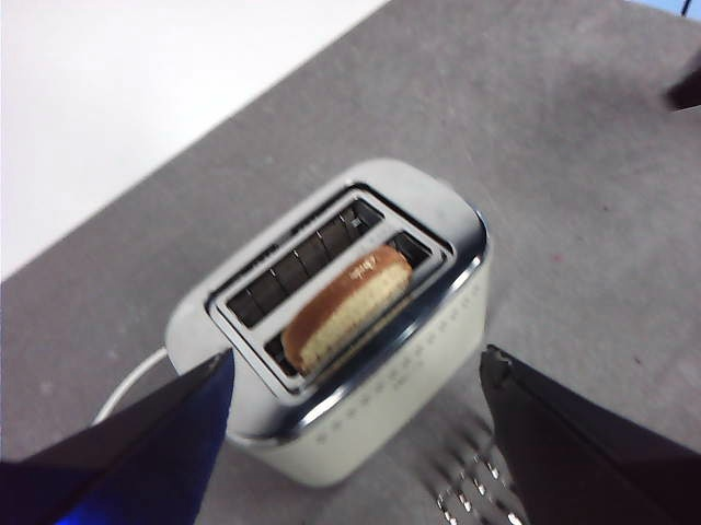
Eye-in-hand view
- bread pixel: x=348, y=306
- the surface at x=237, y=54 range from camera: 74.7 cm
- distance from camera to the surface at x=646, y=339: 48.9 cm
